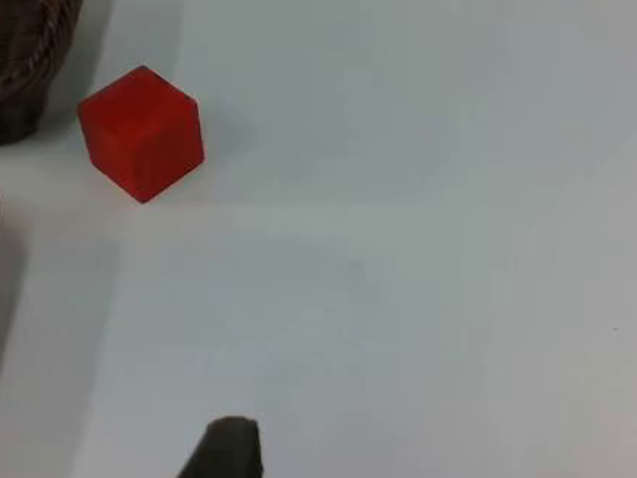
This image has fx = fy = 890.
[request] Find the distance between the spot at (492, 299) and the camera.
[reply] Maybe 0.472m.
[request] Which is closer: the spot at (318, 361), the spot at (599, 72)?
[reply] It's the spot at (318, 361).
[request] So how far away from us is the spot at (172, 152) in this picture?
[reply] The camera is 0.513m from the spot at (172, 152).
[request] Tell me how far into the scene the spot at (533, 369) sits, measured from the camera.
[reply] Around 0.444m.
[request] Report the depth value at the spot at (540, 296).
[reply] About 0.473m.
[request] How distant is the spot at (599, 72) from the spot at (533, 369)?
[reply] Best guess: 0.235m.
